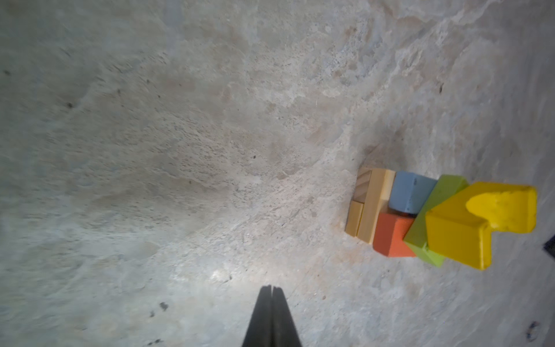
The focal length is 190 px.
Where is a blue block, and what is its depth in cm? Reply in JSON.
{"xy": [413, 187], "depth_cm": 14.7}
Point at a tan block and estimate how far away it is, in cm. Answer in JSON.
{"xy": [380, 184], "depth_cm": 16.0}
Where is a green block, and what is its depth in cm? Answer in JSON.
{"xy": [451, 183], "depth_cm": 14.6}
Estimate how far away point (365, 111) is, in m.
0.18
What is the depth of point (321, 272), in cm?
18.6
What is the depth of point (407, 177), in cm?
15.1
